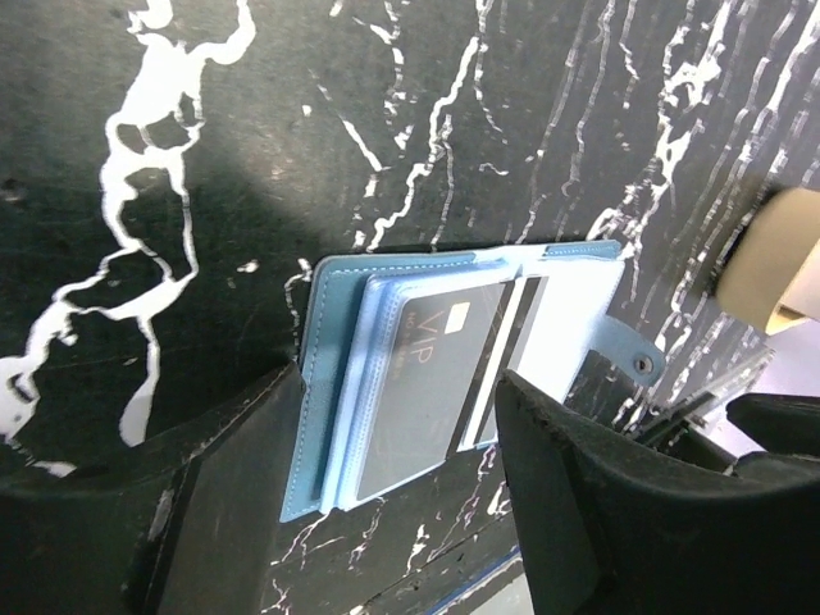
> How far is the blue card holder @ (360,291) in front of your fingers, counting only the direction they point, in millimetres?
about 18 millimetres
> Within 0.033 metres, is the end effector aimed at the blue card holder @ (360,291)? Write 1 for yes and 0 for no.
1
